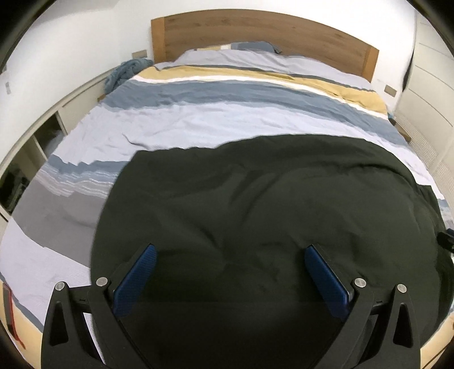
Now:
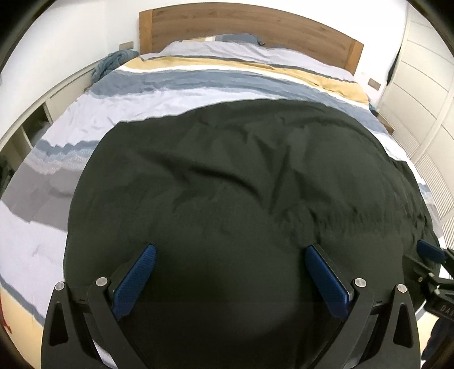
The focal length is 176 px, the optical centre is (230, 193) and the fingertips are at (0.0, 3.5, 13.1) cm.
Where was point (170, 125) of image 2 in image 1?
[200, 161]
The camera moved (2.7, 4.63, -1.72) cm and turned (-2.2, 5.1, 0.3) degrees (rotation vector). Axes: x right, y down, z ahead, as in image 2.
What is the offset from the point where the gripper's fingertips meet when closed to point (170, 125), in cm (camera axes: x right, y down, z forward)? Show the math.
Same point in image 1: (200, 161)
Lens distortion: too large to triangulate
Depth ≈ 18.4 cm
Right of the camera ≈ -6.9 cm
Down from the camera ≈ -7.8 cm
From the fingertips = (right, down, depth) − fingertips = (-6.9, -7.8, 18.4) − (0.0, 3.5, 13.1) = (-6.9, -11.3, 5.3) cm
Would the fingertips close on that exact spot? no
